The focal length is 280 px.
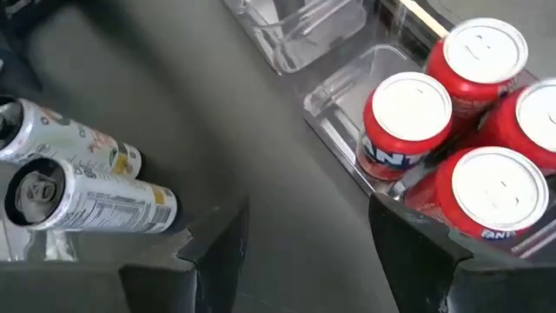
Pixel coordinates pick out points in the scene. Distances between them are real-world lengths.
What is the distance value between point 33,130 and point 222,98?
0.680 ft

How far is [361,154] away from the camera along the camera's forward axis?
11.33 inches

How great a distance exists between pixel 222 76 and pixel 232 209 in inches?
13.50

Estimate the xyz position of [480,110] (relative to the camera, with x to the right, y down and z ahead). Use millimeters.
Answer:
(160, -38, 224)

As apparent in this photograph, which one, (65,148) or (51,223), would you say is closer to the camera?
(51,223)

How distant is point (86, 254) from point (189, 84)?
0.866 feet

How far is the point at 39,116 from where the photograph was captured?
24.6 cm

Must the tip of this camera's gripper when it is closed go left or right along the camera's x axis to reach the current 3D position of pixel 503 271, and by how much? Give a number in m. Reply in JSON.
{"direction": "right", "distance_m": 0.031}

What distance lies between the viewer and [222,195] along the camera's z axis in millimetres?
349

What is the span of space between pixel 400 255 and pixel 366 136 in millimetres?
161

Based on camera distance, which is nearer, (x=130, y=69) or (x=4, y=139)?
(x=4, y=139)

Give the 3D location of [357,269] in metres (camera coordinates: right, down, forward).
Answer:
(0.081, 0.118, 0.298)

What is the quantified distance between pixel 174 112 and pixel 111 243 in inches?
7.51

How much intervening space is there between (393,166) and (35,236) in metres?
0.470

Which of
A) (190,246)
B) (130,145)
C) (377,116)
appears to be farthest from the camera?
(130,145)

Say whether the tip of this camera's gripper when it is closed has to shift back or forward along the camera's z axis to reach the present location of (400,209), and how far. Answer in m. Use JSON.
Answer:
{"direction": "back", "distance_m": 0.020}

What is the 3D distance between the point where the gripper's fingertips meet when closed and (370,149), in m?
0.153

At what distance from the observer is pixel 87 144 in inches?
11.48

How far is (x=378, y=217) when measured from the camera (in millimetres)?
97

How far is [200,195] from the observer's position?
35.5 cm

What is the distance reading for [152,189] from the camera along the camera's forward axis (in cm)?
31.5

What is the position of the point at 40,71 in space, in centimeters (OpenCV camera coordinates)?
(-41.0, -14.6, 47.2)

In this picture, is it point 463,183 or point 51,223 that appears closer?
point 463,183

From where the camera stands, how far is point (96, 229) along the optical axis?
0.253 m

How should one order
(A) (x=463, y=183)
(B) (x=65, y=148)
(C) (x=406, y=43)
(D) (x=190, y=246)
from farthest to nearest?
(C) (x=406, y=43)
(B) (x=65, y=148)
(A) (x=463, y=183)
(D) (x=190, y=246)

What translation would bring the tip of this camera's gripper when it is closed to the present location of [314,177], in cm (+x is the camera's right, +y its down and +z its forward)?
(2.8, 0.5, 22.5)

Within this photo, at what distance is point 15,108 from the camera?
0.788 feet
